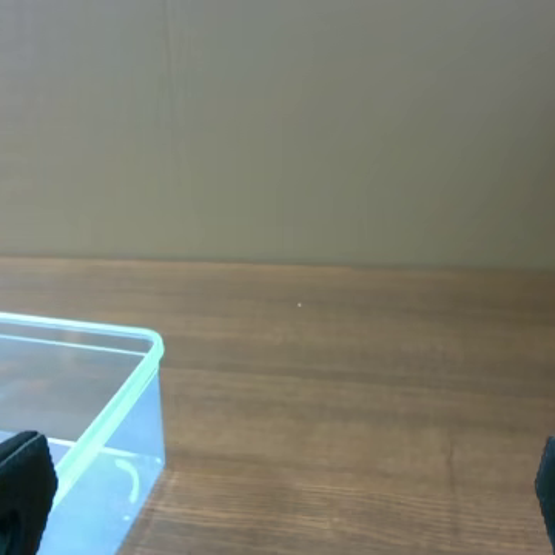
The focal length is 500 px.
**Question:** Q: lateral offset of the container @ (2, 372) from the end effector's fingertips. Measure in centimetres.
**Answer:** left: 21.8

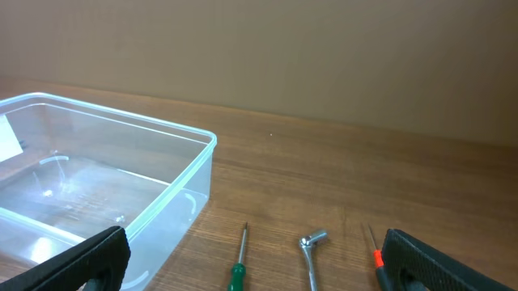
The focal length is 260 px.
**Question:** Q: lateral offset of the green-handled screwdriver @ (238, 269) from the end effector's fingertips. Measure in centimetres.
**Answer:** left: 1.9

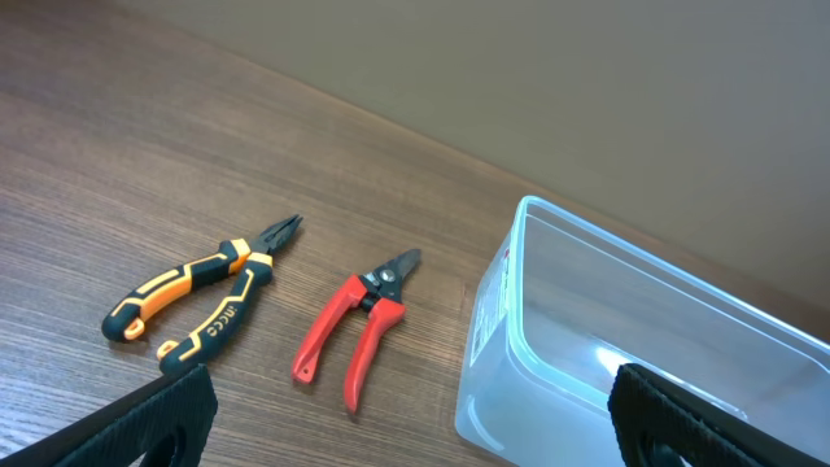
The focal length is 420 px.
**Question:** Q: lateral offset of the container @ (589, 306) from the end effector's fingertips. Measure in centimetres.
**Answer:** right: 15.4

